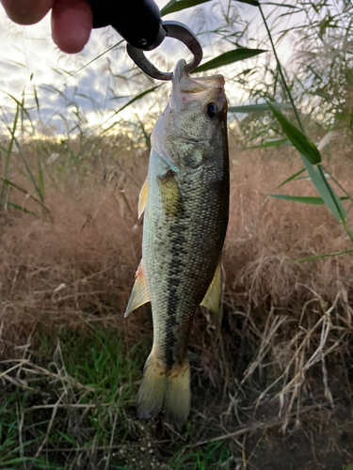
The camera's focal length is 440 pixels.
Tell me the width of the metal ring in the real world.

0.042 m

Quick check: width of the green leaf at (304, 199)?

0.008 m

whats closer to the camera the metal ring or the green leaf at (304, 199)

the metal ring

